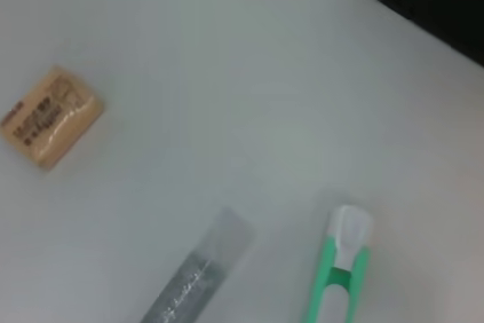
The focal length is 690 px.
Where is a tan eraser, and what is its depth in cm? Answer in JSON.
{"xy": [52, 117], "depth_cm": 24.1}
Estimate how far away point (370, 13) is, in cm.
26.2
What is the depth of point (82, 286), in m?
0.238
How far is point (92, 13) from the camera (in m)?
0.263
